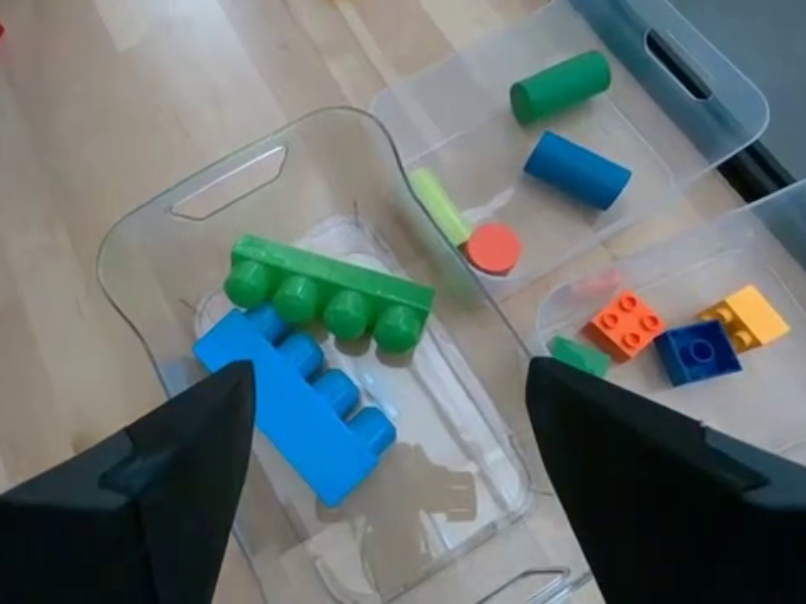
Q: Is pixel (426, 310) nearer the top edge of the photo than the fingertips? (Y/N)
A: Y
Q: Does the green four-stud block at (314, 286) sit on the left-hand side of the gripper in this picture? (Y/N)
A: Y
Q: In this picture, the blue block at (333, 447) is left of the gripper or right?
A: left
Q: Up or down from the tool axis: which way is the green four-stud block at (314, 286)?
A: down
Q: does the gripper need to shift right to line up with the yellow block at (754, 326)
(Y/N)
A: Y
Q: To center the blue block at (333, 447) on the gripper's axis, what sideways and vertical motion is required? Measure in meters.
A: left 0.015 m, down 0.131 m
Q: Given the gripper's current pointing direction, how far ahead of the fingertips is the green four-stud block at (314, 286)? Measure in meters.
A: 0.219 m
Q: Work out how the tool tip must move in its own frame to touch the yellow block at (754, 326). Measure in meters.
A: right 0.227 m, down 0.066 m, forward 0.190 m
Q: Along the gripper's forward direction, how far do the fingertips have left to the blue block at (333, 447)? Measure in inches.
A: 6.6 in
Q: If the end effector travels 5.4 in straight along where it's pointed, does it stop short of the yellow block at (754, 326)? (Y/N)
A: Y
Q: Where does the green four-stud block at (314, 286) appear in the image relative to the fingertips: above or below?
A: above
